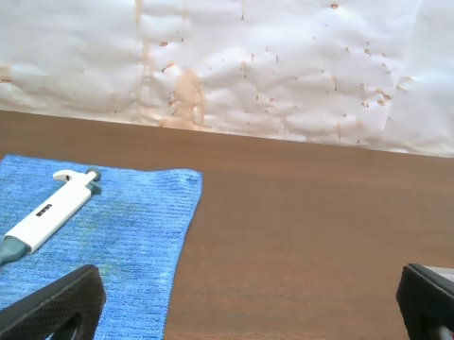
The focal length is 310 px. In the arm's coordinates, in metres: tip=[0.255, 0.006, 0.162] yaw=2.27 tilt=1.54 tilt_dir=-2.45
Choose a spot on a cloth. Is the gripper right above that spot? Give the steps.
Cloth: pixel (122, 234)
Where the gripper would land: below the image
Error right in the image: about -0.130 m
Error up in the image: about 0.188 m
Image right, in the arm's axes = (cos(yaw), sin(yaw)) = (cos(2.27), sin(2.27)) = (-0.644, 0.765)
Image up, in the arm's axes = (-sin(yaw), cos(yaw)) = (-0.765, -0.644)
Move = error right * image right + error up * image up = -0.130 * (-0.644, 0.765) + 0.188 * (-0.765, -0.644) = (-0.060, -0.221) m
New position = tip + move = (0.255, 0.006) + (-0.060, -0.221) = (0.195, -0.215) m
Length of the move = sqrt((-0.060)^2 + (-0.221)^2) = 0.229 m
Lined up (within 0.02 m)? 0.229 >= 0.02, so no
